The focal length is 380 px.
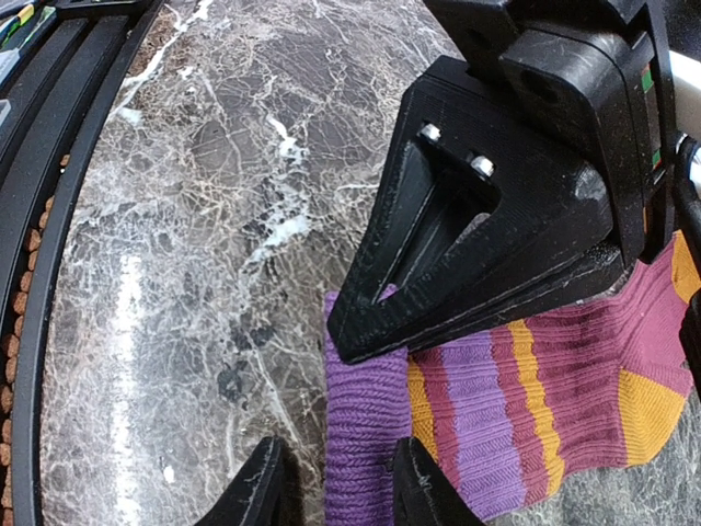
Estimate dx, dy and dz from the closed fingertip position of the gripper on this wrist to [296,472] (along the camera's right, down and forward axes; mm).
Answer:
(-13, 8, 2)

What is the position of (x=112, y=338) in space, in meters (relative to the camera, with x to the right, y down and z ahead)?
(-0.070, 0.023, 0.099)

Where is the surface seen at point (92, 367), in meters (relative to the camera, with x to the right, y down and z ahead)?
(-0.075, 0.031, 0.093)

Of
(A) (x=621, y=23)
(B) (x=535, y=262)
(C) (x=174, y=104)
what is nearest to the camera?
(A) (x=621, y=23)

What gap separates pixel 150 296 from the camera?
10.9 centimetres

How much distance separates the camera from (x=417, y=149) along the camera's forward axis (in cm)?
9.5

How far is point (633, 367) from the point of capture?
12.8 cm

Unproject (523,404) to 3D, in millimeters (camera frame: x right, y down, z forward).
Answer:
(64, 49, 115)

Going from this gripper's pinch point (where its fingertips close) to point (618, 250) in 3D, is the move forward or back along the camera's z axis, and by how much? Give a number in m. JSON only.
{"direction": "back", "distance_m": 0.020}

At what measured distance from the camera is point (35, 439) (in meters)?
0.077

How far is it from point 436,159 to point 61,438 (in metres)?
0.134

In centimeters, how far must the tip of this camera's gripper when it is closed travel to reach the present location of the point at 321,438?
1.1

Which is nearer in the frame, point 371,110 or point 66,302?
point 66,302

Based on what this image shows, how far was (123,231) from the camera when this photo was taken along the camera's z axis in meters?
0.116

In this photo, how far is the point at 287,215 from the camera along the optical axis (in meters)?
0.137

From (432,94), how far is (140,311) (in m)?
0.106

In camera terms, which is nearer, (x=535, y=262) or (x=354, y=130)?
(x=535, y=262)

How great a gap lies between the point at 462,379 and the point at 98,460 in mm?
115

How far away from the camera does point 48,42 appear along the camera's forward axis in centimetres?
15.4

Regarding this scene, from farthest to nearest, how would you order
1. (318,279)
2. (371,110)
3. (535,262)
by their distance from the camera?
(371,110)
(318,279)
(535,262)

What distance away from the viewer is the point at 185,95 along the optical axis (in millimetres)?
156

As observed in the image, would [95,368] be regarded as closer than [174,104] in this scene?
Yes

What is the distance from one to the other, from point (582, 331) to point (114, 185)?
0.643ft

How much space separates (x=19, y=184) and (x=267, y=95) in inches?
4.78

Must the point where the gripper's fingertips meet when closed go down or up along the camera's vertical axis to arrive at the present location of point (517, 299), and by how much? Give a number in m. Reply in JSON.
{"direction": "up", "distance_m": 0.043}

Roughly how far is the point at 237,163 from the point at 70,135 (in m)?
0.082

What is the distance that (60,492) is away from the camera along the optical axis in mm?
73
